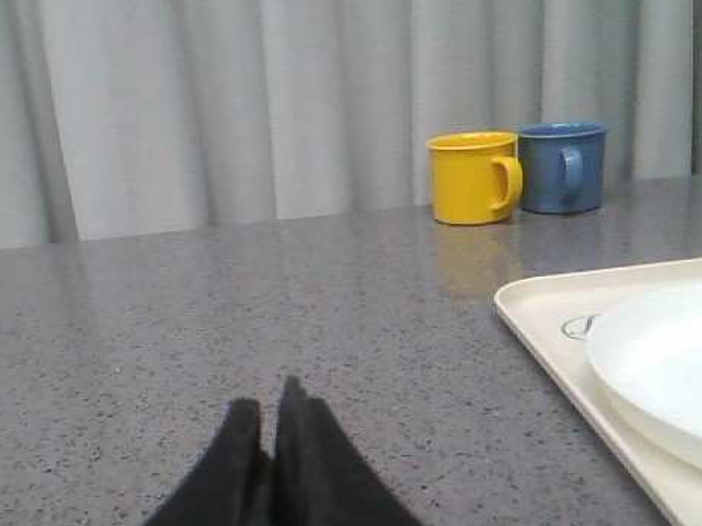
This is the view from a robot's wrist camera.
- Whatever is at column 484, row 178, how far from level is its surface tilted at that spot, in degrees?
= 87
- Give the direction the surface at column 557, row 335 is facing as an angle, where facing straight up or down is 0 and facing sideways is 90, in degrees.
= 1
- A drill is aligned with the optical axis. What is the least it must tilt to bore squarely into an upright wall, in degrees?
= 17
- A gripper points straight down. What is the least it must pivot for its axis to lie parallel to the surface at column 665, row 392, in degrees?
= 89
